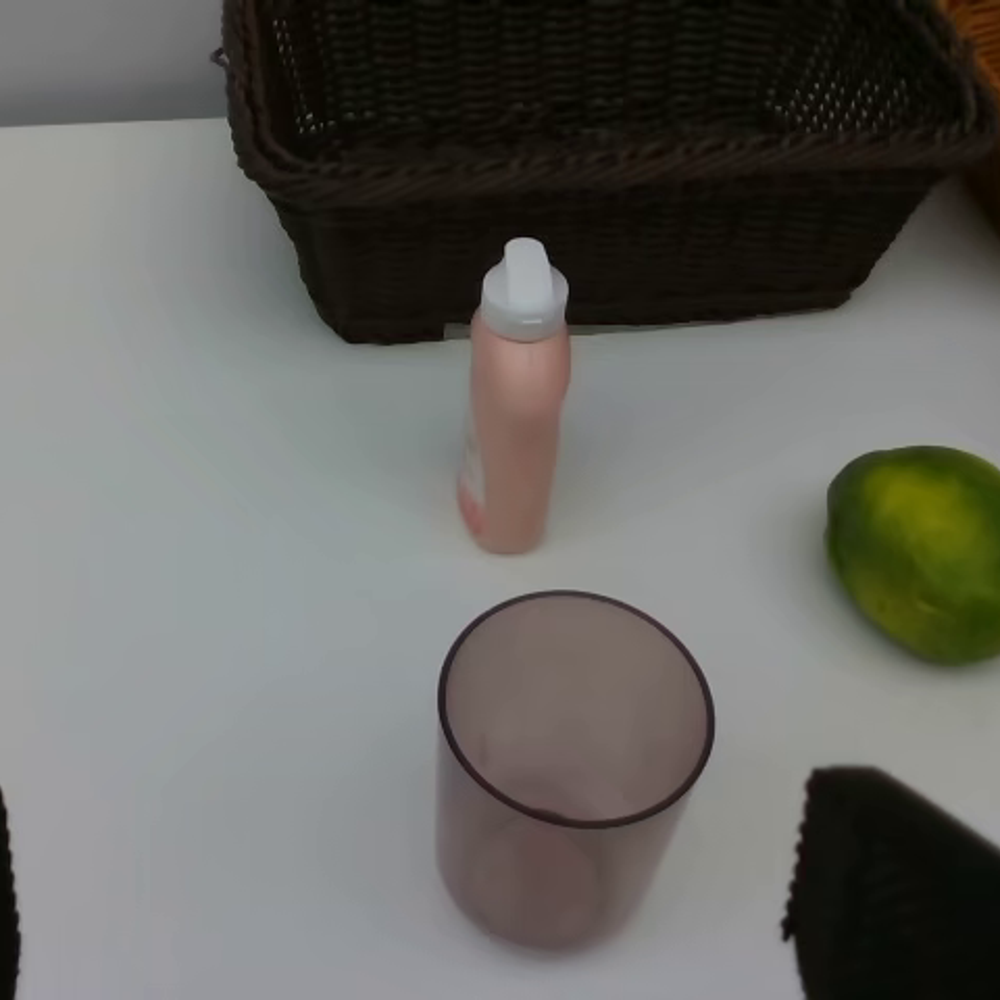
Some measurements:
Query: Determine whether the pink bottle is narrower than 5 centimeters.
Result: Yep.
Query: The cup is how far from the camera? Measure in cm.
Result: 36.9
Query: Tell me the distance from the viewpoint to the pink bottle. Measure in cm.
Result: 40.7
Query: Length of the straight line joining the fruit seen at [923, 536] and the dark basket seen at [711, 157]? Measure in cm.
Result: 15.7
